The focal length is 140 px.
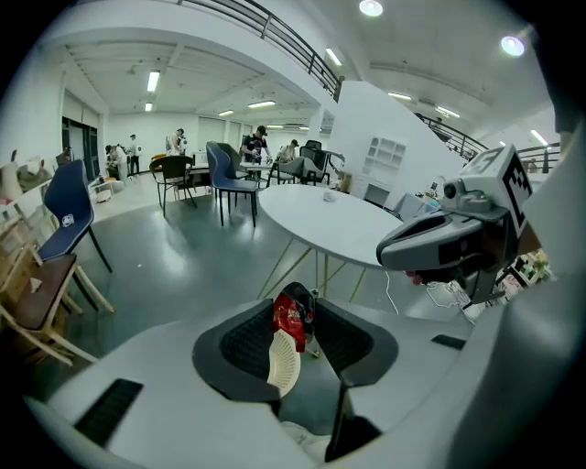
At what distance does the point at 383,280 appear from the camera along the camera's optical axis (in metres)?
1.118

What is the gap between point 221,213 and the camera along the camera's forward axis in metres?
1.340

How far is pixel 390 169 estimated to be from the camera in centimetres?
315.4

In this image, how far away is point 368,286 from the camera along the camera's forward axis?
1050 mm

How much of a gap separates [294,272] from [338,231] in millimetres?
870

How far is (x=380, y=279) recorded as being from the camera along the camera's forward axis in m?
1.128

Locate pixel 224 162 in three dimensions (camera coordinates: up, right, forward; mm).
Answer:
(756, -746, 1366)

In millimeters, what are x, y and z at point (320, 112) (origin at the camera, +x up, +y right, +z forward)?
(3315, 794, 3139)

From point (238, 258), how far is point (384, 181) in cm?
413.0

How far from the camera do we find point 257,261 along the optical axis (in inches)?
42.84

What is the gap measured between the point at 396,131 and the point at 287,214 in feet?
15.082

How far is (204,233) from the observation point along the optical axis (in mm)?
1242

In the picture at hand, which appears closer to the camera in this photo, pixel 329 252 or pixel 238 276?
pixel 329 252

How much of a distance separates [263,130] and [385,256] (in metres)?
3.529

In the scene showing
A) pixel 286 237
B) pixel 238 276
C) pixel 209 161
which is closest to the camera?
pixel 238 276

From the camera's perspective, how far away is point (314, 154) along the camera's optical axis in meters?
2.628

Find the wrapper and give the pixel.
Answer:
(293, 315)

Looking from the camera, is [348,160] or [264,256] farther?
[348,160]
